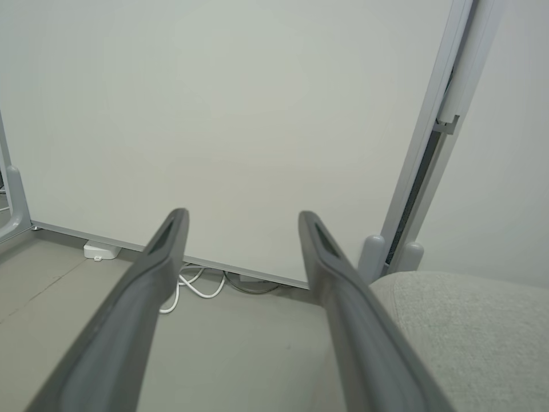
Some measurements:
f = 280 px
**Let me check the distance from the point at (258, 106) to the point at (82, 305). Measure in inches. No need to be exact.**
24

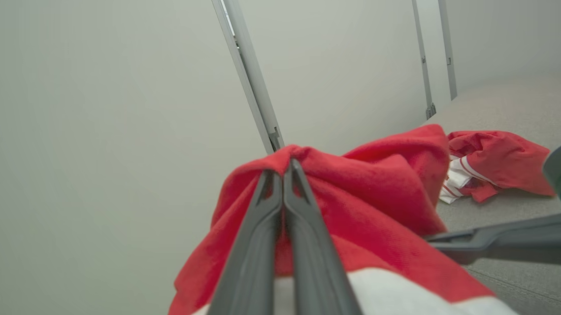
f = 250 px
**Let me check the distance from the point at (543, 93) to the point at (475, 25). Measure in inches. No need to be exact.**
25

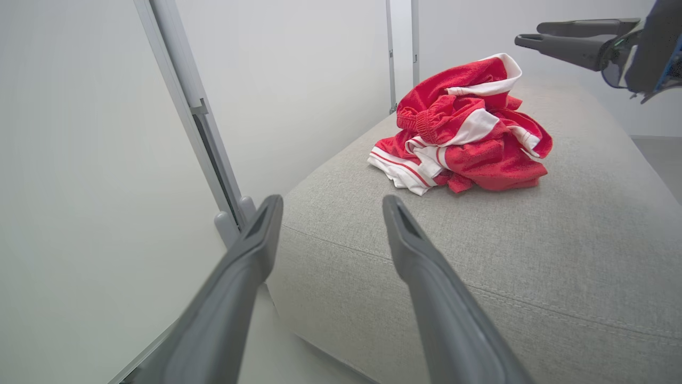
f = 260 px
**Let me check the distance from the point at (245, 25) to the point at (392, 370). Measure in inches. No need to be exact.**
30

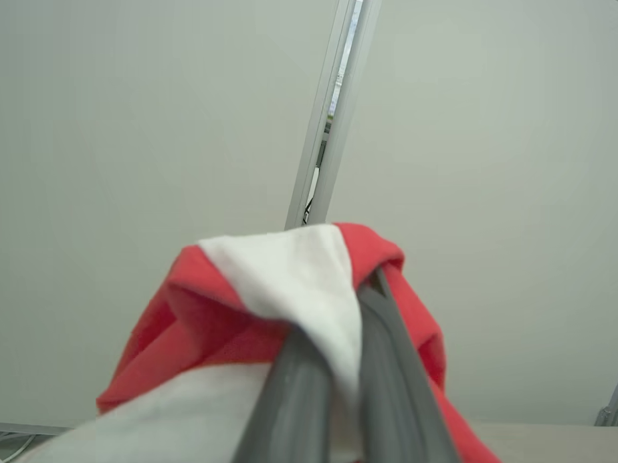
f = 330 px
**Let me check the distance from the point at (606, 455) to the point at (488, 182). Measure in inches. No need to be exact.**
21

